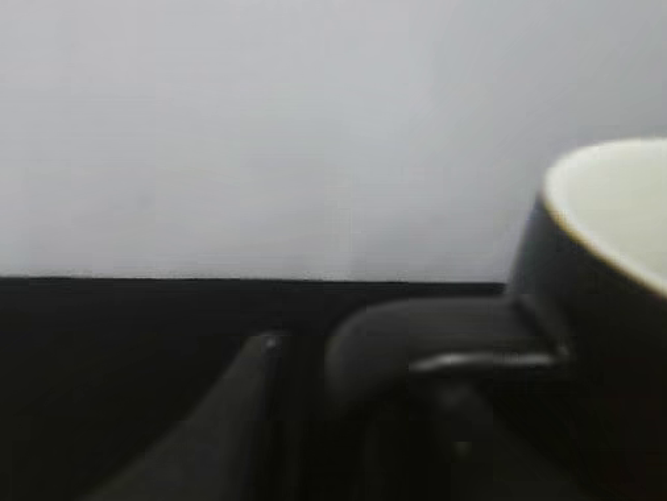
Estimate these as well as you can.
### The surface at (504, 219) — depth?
9.0 in.

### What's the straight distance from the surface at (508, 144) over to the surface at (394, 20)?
2.2 in.

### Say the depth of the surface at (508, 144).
8.6 in.

